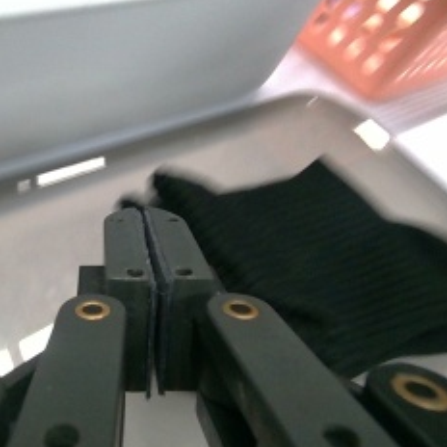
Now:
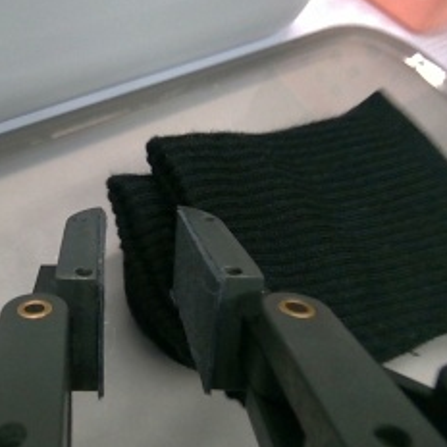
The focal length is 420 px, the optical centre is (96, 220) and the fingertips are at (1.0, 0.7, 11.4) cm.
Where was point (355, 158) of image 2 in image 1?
[304, 209]
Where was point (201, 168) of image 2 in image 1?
[180, 206]
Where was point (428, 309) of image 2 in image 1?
[366, 337]
